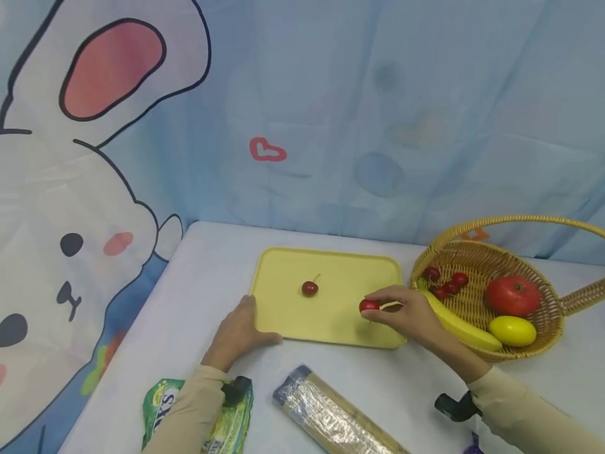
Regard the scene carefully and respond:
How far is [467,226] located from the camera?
0.442 meters

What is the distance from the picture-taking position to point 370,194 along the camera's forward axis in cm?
62.3

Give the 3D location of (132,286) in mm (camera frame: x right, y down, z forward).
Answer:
(-324, 127, 594)

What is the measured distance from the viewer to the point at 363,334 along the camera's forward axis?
582mm

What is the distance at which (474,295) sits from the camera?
629 mm

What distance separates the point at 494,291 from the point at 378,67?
0.485 metres

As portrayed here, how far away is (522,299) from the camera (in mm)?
560

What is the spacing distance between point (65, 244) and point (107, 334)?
0.654 feet

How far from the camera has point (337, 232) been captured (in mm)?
737

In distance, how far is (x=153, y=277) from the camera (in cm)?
64.3

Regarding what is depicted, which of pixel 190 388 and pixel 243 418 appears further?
pixel 243 418

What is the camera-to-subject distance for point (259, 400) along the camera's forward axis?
49.9cm

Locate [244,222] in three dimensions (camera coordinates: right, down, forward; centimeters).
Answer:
(-14.4, -1.4, 76.9)

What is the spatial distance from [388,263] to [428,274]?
0.087 meters

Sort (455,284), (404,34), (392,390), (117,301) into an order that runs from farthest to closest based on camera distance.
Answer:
(455,284)
(117,301)
(392,390)
(404,34)

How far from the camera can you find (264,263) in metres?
0.684

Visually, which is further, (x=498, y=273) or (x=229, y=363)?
(x=498, y=273)

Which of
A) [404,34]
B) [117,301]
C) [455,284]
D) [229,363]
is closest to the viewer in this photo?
[404,34]

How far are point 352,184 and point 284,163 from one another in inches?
5.49

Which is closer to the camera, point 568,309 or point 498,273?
point 568,309

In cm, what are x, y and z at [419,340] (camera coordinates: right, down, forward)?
(16.5, 17.7, 43.2)

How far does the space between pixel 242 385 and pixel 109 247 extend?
33.7 cm

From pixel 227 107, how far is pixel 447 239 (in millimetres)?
428
